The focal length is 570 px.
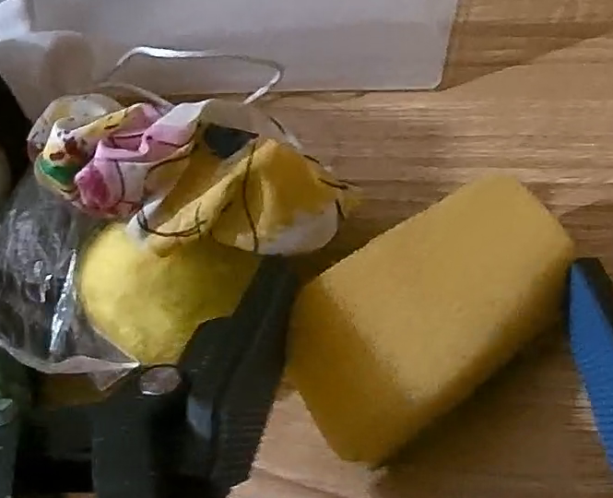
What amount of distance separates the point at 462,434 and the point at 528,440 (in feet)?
0.048

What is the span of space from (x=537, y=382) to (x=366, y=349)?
4.4 cm

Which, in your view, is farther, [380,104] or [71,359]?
[380,104]

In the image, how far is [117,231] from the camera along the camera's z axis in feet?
0.423

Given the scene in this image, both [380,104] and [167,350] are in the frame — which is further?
[380,104]

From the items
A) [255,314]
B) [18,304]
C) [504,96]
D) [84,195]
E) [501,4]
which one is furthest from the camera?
[501,4]

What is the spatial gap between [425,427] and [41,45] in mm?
187

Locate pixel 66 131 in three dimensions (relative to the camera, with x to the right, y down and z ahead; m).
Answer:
(-0.059, -0.025, 0.128)

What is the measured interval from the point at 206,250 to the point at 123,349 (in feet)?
0.112

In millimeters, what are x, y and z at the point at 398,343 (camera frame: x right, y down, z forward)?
(17, 18, 104)

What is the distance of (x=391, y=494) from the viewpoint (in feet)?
0.381

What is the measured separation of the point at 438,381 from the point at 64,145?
97 millimetres

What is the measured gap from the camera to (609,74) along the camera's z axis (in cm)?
16.5

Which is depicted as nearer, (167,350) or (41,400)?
(167,350)

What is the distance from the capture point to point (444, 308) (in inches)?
4.17

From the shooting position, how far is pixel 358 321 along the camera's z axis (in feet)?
0.355

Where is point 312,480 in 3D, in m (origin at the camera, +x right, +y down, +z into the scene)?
(-0.001, 0.053, 0.123)

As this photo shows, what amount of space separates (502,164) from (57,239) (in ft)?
0.420

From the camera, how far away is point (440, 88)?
7.32 inches

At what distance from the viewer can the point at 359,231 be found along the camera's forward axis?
16.0 centimetres

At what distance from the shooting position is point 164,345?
0.416 feet

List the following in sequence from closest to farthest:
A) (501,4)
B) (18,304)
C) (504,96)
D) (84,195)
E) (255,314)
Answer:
1. (255,314)
2. (84,195)
3. (18,304)
4. (504,96)
5. (501,4)

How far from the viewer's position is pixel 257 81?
208mm
